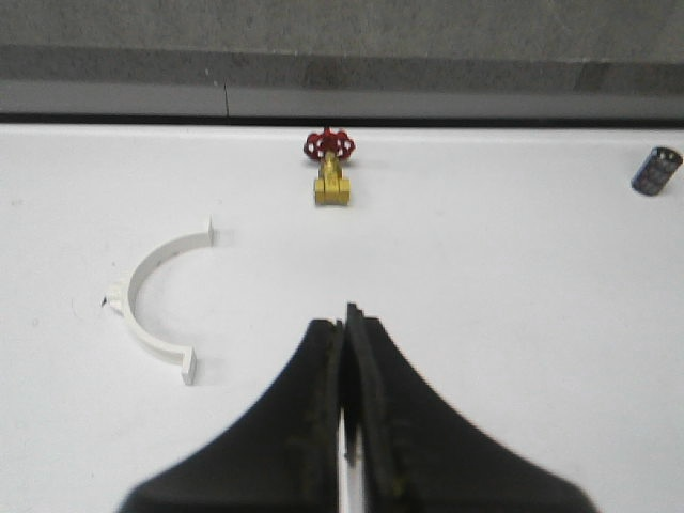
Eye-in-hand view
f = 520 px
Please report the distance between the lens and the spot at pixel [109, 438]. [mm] 355 mm
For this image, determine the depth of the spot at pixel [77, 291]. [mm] 428 mm
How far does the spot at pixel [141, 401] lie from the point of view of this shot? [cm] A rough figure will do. 37 cm
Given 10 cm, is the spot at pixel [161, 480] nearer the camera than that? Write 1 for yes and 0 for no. 1
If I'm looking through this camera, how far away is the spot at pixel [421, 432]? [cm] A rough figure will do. 7 cm
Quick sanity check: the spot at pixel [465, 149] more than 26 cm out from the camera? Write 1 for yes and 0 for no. 1
